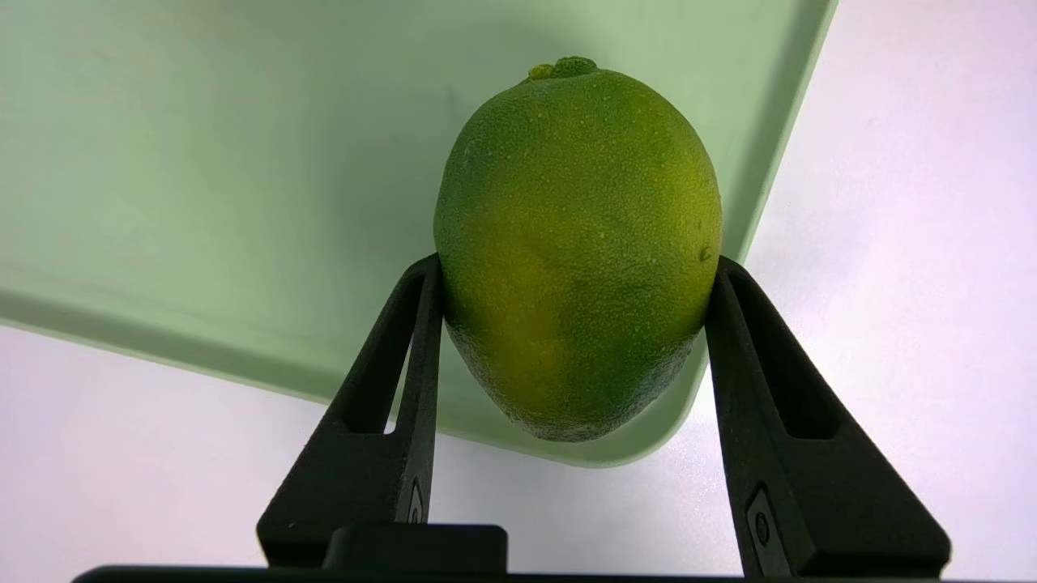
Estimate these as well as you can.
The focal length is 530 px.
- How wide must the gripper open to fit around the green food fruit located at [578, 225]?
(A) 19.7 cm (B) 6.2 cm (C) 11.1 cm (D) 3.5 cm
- (B)
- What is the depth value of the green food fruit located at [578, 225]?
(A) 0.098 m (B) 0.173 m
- (A)
